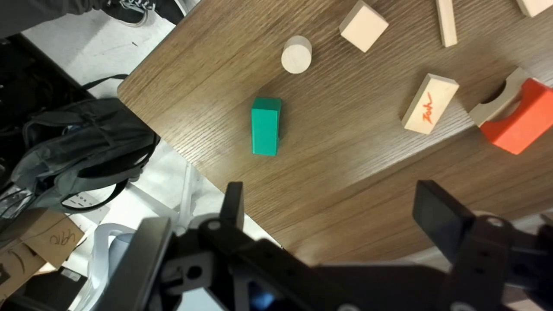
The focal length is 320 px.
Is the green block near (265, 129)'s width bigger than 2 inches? No
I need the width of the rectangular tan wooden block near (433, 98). About 1.4 inches
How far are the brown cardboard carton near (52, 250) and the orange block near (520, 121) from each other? About 58.2 inches
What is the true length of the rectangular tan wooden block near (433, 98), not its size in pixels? About 2.5 inches
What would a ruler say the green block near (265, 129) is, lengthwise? About 2.6 inches
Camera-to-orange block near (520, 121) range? About 11.1 inches
